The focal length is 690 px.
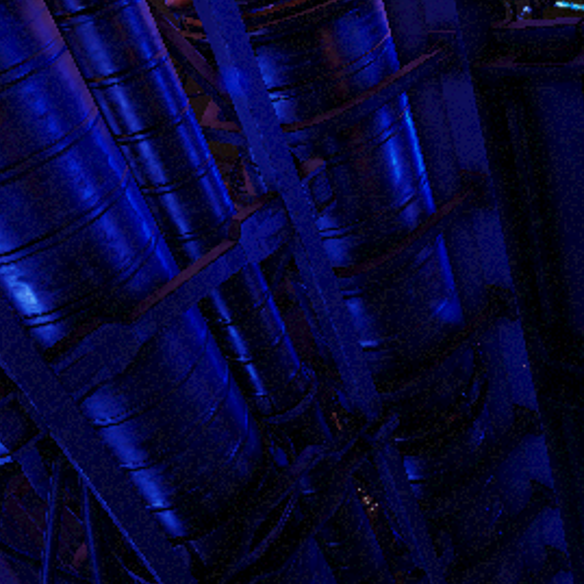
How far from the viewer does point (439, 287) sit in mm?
7160

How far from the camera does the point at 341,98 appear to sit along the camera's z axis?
569cm

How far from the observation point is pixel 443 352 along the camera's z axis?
738 centimetres

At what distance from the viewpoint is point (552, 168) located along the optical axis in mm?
6658

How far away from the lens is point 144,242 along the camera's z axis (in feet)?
16.4

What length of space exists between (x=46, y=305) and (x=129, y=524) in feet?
5.35

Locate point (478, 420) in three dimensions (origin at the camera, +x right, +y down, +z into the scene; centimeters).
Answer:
(226, 148, 836)

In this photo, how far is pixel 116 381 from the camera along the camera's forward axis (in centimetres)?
512

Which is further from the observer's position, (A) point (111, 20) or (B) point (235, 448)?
(B) point (235, 448)

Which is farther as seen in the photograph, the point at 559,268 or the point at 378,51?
the point at 559,268

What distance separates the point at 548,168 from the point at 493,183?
0.56 meters

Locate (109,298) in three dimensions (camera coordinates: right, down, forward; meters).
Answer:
(-1.20, 0.01, 4.84)

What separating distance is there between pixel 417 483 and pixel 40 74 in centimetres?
633

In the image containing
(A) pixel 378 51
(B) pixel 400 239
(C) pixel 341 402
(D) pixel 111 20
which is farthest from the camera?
(C) pixel 341 402

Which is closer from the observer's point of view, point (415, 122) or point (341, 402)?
point (415, 122)

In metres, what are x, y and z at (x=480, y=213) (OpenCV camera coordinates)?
(2.02, -0.86, 7.17)

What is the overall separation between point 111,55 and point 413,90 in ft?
10.2

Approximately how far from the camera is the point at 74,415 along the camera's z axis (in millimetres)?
4607

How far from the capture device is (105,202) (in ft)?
15.3

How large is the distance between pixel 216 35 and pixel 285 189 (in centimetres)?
124

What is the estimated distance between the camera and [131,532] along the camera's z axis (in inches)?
203

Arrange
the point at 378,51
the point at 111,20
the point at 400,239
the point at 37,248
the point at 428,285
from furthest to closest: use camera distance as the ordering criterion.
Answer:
the point at 428,285 > the point at 400,239 > the point at 378,51 > the point at 111,20 > the point at 37,248

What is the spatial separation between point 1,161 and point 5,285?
2.76 ft
